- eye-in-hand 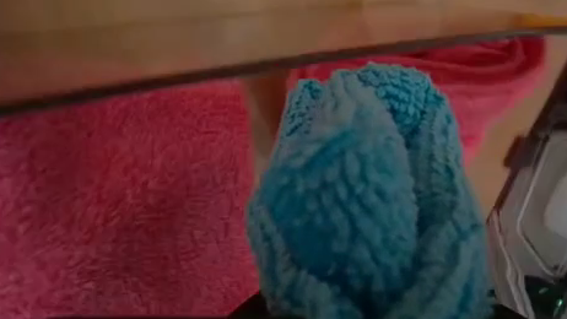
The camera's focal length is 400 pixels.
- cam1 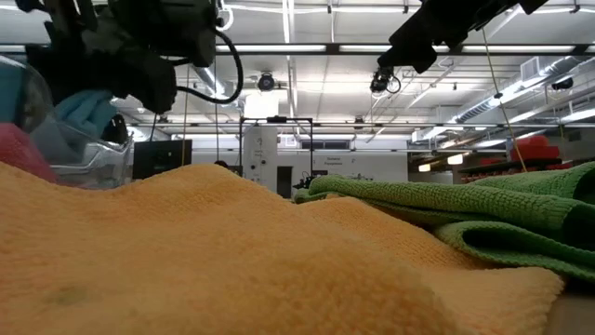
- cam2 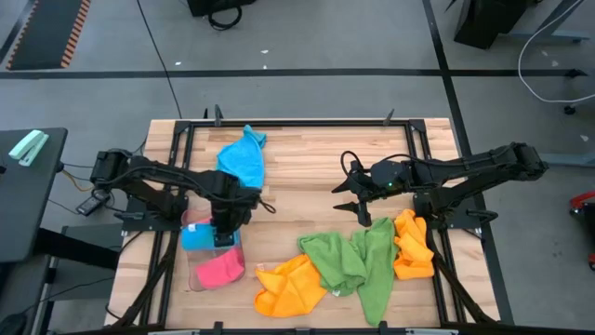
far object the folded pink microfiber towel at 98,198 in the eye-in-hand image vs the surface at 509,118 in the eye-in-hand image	surface at 509,118 in the eye-in-hand image
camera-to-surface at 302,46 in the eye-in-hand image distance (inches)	6.7
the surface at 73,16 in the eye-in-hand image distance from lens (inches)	5.2
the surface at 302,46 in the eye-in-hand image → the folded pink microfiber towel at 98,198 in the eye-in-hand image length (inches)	4.0
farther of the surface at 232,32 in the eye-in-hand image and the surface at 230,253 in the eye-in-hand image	surface at 230,253 in the eye-in-hand image
